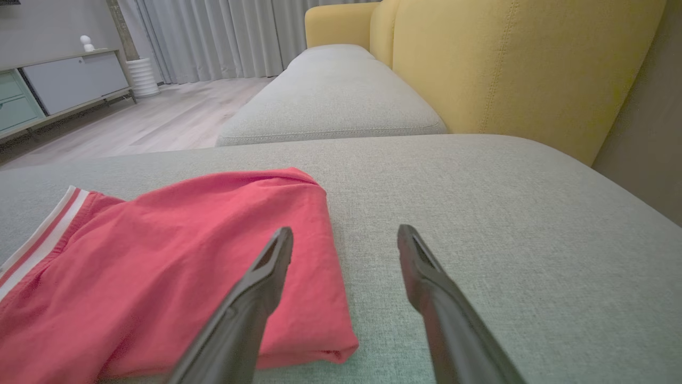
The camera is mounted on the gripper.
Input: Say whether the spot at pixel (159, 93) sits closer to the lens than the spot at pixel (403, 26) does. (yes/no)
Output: No.
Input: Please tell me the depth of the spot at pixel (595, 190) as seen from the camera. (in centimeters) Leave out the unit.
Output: 27.3
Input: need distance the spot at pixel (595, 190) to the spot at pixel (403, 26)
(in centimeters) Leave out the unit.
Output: 119.7
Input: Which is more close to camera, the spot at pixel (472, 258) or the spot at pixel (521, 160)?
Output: spot at pixel (472, 258)
